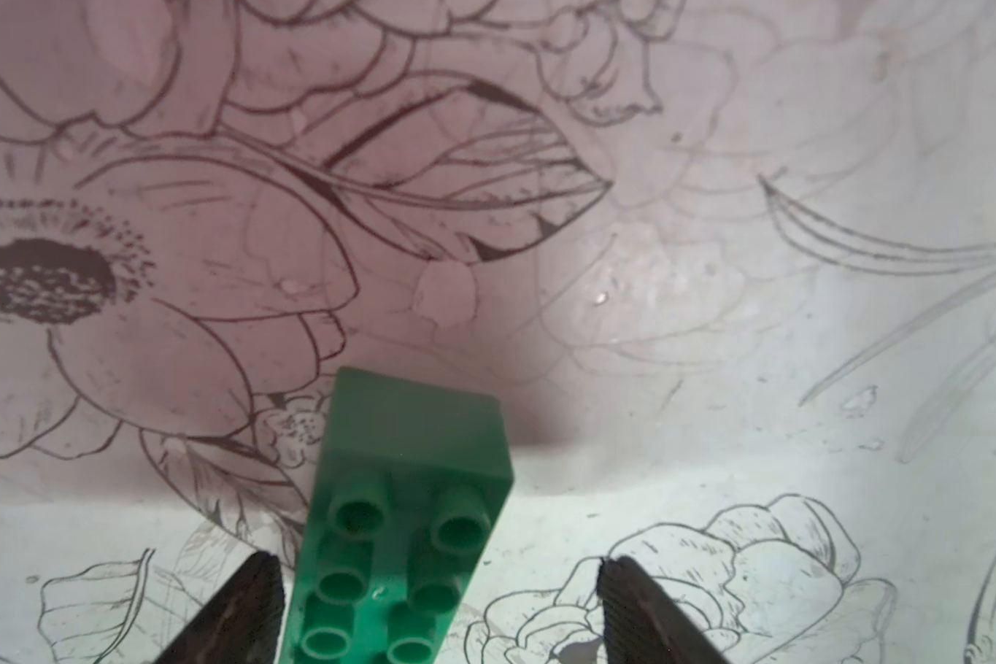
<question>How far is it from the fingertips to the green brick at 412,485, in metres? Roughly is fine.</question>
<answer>Approximately 0.03 m.</answer>
